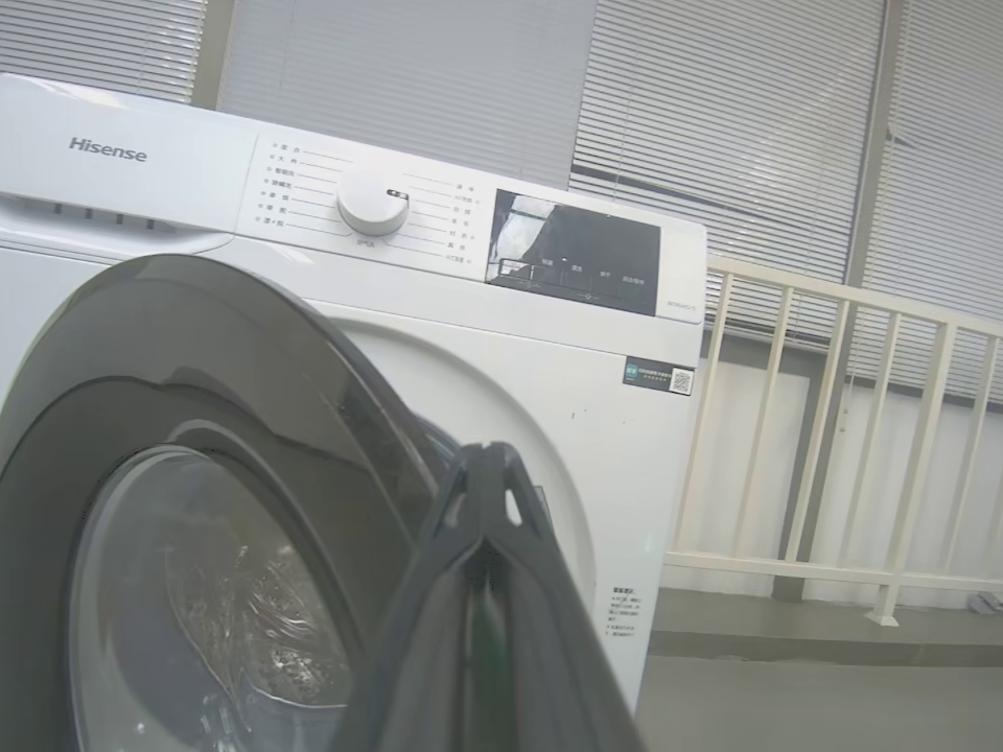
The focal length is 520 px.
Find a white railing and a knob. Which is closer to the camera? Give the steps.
White railing: at (953, 572), depth: about 123.4 cm
Knob: at (372, 191), depth: about 38.4 cm
Compare the depths: 38.4 < 123.4
Answer: knob
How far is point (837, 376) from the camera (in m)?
1.135
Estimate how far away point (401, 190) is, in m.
0.387
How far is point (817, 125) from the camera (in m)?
1.147
